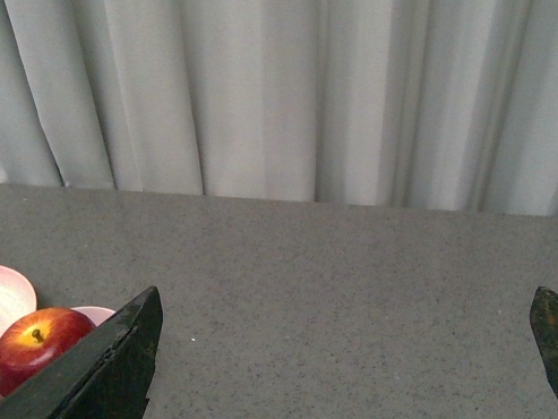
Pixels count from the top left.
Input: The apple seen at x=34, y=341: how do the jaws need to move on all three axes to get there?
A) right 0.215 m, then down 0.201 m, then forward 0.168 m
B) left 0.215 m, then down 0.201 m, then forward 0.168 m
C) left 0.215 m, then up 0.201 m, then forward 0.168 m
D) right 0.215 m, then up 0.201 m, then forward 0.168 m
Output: B)
